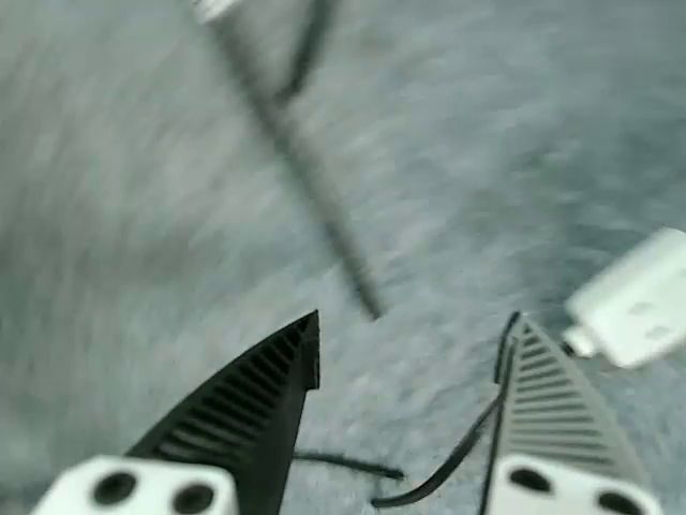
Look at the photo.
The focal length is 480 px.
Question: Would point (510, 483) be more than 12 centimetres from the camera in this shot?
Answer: no

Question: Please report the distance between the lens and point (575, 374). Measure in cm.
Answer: About 9.8 centimetres from the camera.

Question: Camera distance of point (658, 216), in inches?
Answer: That's 7.0 inches.

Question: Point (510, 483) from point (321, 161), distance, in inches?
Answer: Roughly 5.3 inches in a straight line.

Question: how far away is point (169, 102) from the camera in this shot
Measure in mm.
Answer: Estimated at 180 millimetres.

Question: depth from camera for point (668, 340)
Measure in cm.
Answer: Estimated at 17.2 centimetres.

